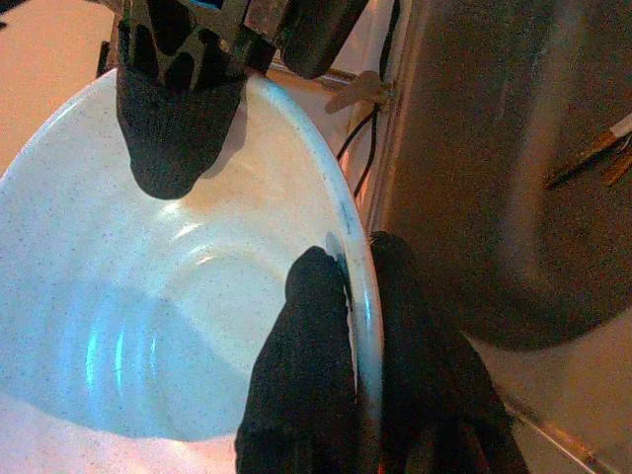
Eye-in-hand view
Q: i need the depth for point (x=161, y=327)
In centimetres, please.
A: 15.9
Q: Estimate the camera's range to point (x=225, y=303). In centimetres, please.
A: 14.4
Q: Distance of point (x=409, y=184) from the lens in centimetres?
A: 43.5
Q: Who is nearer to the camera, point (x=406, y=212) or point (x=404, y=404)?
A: point (x=404, y=404)
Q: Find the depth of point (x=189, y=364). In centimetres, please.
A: 14.8
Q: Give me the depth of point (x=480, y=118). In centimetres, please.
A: 43.3
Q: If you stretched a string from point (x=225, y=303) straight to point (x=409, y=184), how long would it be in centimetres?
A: 33.1
